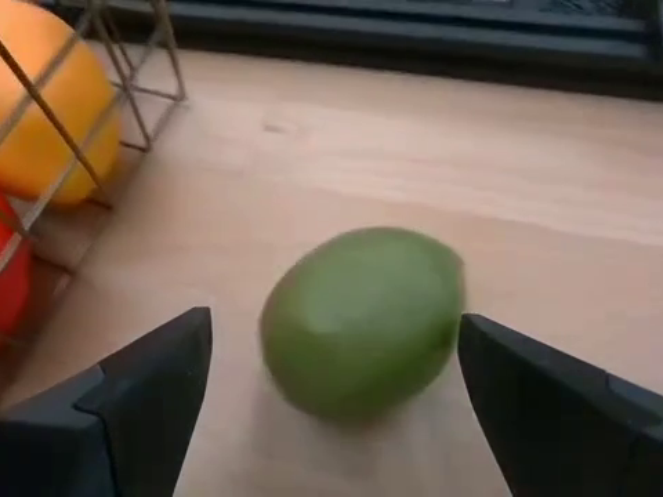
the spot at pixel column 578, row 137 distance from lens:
172 mm
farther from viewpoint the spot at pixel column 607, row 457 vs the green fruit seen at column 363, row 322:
The green fruit seen at column 363, row 322
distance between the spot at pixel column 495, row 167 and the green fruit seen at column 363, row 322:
92 mm
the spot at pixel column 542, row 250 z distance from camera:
154 mm
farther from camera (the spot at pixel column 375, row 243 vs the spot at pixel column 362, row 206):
The spot at pixel column 362, row 206
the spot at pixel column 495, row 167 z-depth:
169 mm
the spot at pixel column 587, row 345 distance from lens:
141 mm
